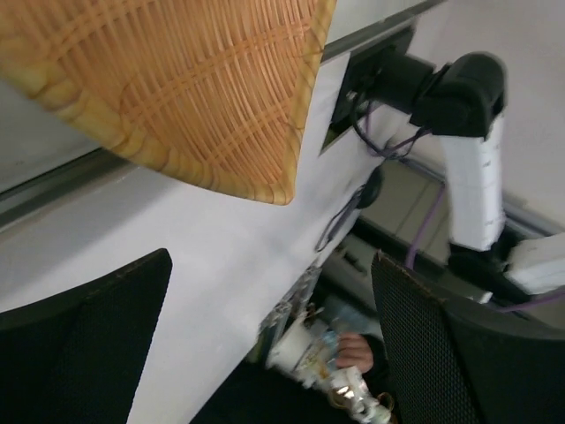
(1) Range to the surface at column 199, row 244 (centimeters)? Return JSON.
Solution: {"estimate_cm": 29.6}
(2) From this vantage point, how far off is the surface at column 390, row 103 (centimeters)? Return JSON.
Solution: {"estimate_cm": 41.9}
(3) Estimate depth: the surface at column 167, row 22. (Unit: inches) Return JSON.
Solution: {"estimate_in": 5.9}
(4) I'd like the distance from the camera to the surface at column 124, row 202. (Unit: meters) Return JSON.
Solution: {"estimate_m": 0.192}
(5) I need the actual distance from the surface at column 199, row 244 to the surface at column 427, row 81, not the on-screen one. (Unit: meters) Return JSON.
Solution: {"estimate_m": 0.304}
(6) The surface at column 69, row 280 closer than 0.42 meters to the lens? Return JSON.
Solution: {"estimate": true}
